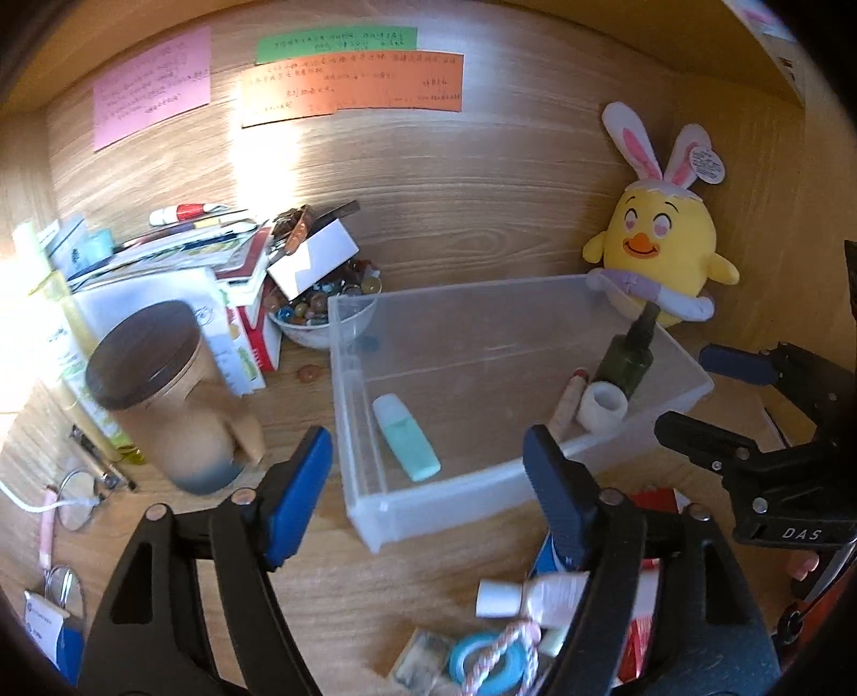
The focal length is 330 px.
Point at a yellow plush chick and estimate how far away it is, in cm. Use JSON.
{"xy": [659, 257], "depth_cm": 28.2}
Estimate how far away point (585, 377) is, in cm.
26.6
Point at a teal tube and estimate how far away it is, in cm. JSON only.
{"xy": [406, 436], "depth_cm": 22.0}
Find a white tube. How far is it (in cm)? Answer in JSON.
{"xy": [535, 591], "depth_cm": 13.1}
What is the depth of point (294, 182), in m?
0.267
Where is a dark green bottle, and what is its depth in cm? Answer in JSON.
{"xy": [629, 356], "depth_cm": 22.8}
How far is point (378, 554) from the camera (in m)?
0.169
